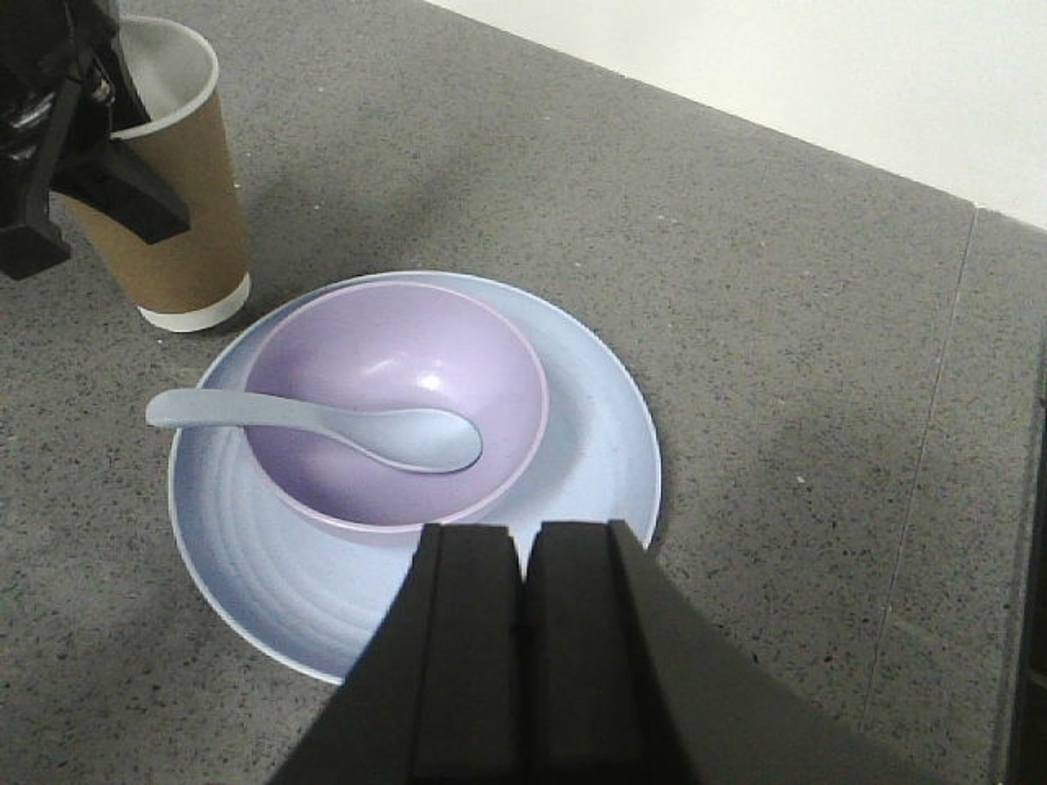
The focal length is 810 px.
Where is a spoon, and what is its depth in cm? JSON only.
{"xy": [413, 440], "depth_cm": 40.2}
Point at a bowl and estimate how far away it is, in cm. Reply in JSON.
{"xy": [383, 344], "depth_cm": 40.9}
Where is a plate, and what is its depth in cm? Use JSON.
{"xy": [303, 592], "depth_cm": 35.1}
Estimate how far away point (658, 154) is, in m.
0.59
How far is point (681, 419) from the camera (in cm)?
43.9
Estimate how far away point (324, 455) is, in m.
0.39
